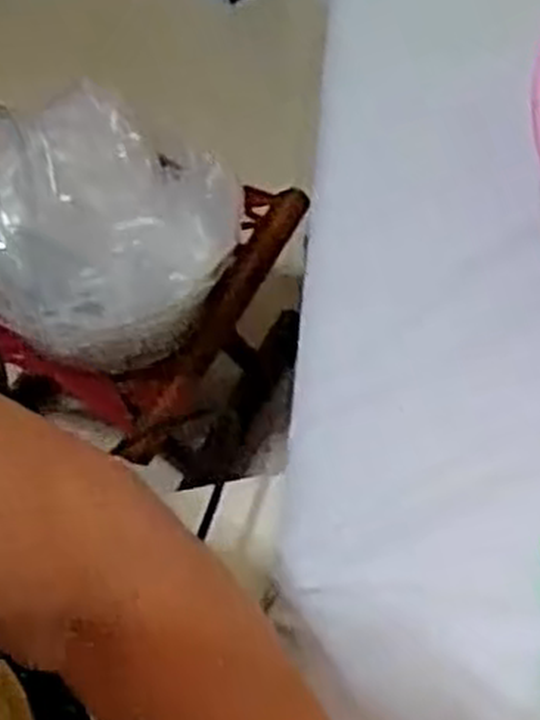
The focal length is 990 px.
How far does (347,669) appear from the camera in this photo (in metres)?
0.50

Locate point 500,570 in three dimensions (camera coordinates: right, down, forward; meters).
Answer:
(0.123, 0.112, 0.517)

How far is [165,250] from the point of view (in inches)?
30.06

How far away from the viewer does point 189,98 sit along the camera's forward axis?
42.03 inches

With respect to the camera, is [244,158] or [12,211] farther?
[244,158]

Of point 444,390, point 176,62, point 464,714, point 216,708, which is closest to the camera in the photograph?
point 216,708

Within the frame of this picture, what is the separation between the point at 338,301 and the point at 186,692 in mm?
342

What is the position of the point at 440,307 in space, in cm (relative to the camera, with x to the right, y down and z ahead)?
(10.6, -3.2, 61.9)

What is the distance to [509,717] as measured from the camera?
48.0 centimetres

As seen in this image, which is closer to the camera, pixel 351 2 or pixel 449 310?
pixel 449 310

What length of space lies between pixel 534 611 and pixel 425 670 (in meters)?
0.07

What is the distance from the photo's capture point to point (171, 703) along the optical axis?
14.16 inches

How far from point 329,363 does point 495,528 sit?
0.498 ft

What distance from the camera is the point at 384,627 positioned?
50.6cm

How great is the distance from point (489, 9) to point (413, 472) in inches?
21.46

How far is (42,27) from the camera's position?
1170mm

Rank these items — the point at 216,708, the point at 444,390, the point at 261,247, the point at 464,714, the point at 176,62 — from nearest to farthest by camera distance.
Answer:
the point at 216,708
the point at 464,714
the point at 444,390
the point at 261,247
the point at 176,62

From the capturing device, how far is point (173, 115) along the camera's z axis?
1.07 meters

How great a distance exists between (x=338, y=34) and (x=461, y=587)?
577 millimetres

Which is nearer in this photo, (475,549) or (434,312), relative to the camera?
(475,549)

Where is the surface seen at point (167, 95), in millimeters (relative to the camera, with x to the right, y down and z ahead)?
(-106, -273, 1064)

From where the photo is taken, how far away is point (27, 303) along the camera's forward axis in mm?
770

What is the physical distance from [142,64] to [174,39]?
0.04 m
